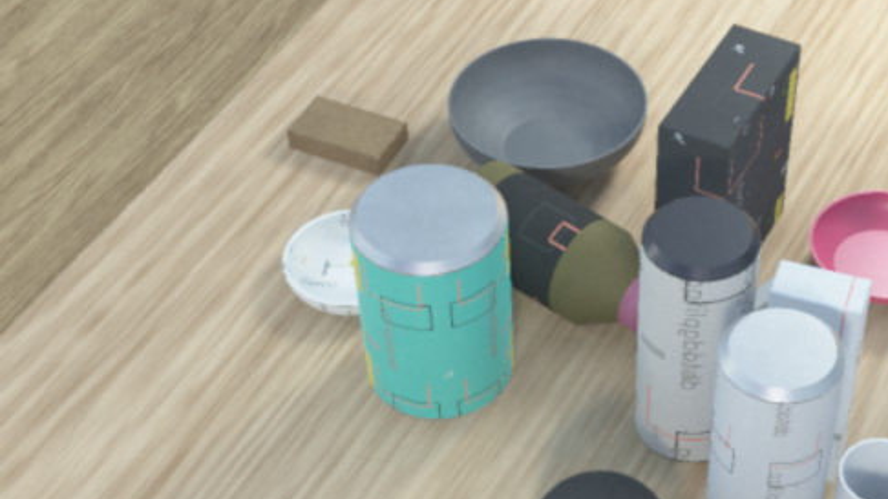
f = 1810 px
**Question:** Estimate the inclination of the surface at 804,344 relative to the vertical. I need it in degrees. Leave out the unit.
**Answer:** 90

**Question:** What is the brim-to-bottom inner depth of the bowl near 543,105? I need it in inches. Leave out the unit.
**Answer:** 1.3

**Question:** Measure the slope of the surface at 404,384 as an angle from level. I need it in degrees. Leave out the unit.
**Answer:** 90

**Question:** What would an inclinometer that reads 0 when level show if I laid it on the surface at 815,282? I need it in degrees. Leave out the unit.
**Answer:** 0

